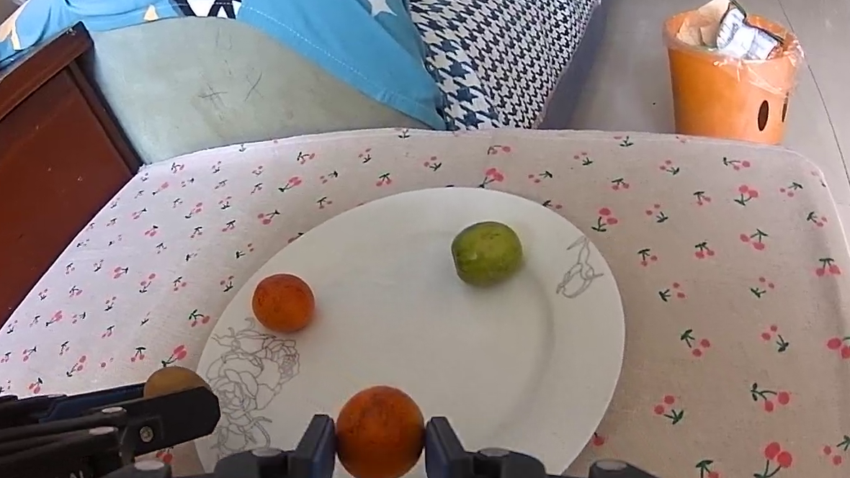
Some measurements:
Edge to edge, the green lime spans 32 millimeters.
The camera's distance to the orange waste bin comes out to 526 millimeters.
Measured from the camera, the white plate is 220 millimeters away.
